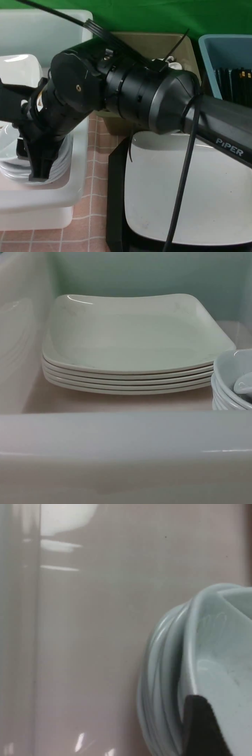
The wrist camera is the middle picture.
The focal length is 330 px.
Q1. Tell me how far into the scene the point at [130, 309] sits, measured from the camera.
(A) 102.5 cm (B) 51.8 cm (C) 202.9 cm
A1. (B)

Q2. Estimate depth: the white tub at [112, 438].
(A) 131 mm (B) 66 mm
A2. (A)

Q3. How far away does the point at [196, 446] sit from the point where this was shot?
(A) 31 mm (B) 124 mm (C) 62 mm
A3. (B)

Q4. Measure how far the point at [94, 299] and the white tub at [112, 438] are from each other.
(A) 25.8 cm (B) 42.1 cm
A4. (B)

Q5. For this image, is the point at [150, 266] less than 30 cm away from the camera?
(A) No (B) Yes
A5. (A)

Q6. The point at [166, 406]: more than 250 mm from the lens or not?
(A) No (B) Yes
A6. (B)

